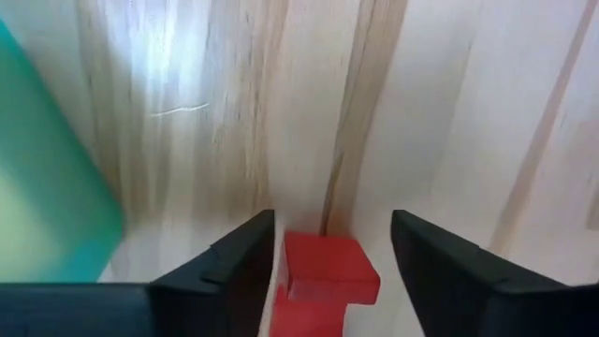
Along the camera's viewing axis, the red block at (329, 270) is 98 mm out.
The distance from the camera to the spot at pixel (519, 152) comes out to 123 mm.
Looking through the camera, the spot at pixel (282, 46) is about 99 mm away.
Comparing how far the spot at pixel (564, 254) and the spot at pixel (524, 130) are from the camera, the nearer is the spot at pixel (524, 130).
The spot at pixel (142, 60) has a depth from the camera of 94 mm.
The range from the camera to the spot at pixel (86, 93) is 95 mm.
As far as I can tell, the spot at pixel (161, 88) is 97 mm from the camera.
